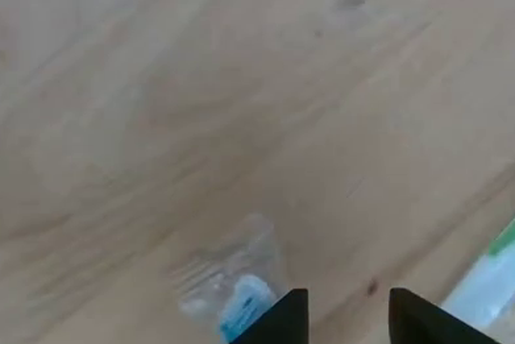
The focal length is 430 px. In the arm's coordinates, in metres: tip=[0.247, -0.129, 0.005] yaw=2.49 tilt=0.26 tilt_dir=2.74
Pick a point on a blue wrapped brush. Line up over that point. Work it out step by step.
Blue wrapped brush: at (235, 303)
Going straight down, the gripper lands at: (332, 284)
Error right in the picture ≈ -0.028 m
Error up in the picture ≈ -0.003 m
Picture right, in the arm's axes = (cos(yaw), sin(yaw)) = (cos(2.49), sin(2.49)) = (-0.795, 0.606)
Picture up, in the arm's axes = (-sin(yaw), cos(yaw)) = (-0.606, -0.795)
Move = error right * picture right + error up * picture up = -0.028 * (-0.795, 0.606) + (-0.003) * (-0.606, -0.795) = (0.024, -0.015) m
Target = tip + move = (0.247, -0.129) + (0.024, -0.015) = (0.271, -0.144) m
Distance to move = sqrt(0.024^2 + (-0.015)^2) = 0.028 m
Lined up before the move (within 0.02 m)? 0.028 >= 0.02, so no
